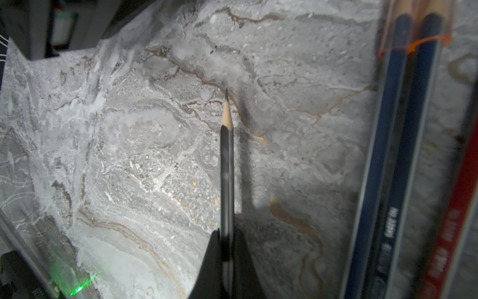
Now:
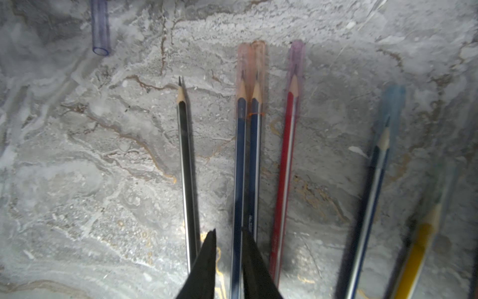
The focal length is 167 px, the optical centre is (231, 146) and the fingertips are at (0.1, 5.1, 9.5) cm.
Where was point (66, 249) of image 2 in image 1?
[139, 199]
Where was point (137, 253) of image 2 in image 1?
[208, 221]
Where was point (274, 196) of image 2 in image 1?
[439, 187]
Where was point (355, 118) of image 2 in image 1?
out of view
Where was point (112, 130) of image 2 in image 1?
[194, 76]
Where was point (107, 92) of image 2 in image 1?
[193, 31]
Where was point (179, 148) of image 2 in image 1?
[275, 99]
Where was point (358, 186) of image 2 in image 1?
out of view
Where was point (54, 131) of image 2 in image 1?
[137, 77]
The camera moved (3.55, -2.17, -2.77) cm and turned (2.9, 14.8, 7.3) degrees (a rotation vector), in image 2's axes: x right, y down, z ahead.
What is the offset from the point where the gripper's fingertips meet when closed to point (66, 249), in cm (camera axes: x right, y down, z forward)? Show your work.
In image 1: (139, 199)
Lens distortion: small
Corrected for the turn = (139, 199) rotated by (-2.9, -14.8, -7.3) degrees = (79, 238)
Shift in x = 79 - 66 = 13 px
Pixels from centre = 79 - 231 = -152 px
Depth = (focal length × move right - pixels from centre × move ahead) / shift = (167 × 3.55 - (-152) × (-2.77)) / 13 = (592.85 - 421.04) / 13 = 171.81 / 13 = 13.2 cm
Right of the camera ≈ -13.0 cm
Down from the camera ≈ 7.7 cm
Offset = (right, down, depth) - fingertips = (-13.0, 7.7, 13.2) - (0.1, 5.1, 9.5) = (-13.1, 2.6, 3.7) cm
Between the fingers? no
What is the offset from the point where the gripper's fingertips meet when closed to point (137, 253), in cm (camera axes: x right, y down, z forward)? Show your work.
In image 1: (208, 221)
Lens distortion: small
Corrected for the turn = (208, 221) rotated by (-2.9, -14.8, -7.3) degrees = (172, 242)
Shift in x = 172 - 137 = 35 px
Pixels from centre = 172 - 231 = -59 px
Depth = (focal length × move right - pixels from centre × move ahead) / shift = (167 × 3.55 - (-59) × (-2.77)) / 35 = (592.85 - 163.43) / 35 = 429.42 / 35 = 12.3 cm
Right of the camera ≈ -6.9 cm
Down from the camera ≈ 7.4 cm
Offset = (right, down, depth) - fingertips = (-6.9, 7.4, 12.3) - (0.1, 5.1, 9.5) = (-7.0, 2.3, 2.8) cm
Between the fingers? no
